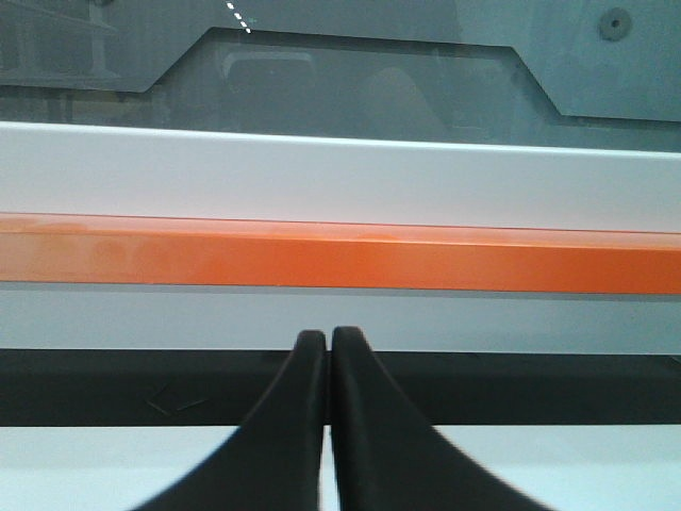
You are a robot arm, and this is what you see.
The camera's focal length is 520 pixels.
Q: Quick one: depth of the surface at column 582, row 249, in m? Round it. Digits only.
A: 0.22
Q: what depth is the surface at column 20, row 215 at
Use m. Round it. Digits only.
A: 0.21
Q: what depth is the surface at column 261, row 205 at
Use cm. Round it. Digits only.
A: 23
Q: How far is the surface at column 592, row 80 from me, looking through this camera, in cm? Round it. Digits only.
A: 95
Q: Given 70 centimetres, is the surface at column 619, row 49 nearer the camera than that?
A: no
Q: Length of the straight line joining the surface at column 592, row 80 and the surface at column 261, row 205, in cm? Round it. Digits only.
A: 91
